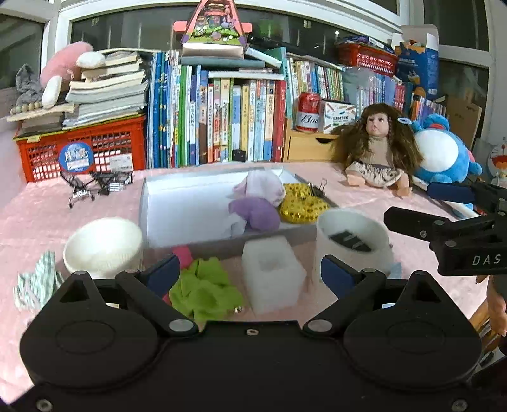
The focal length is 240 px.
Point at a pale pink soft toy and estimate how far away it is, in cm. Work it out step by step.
Position in the image: (262, 187)
Edges: (242, 180), (284, 191)
Span in pixels = √((284 - 242)² + (191 - 180)²) = 43 px
True span ≈ 7.2 cm
Depth = focal length · true span / span in pixels = 240 · 7.2 / 43 = 40.2 cm
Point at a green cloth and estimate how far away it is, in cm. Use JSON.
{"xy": [206, 288], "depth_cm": 19.0}
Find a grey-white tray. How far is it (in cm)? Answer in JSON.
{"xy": [190, 193], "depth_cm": 43.9}
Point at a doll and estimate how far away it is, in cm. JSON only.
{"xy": [376, 149], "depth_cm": 54.6}
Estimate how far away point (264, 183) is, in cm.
36.9
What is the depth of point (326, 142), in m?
0.669
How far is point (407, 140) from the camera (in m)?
0.493
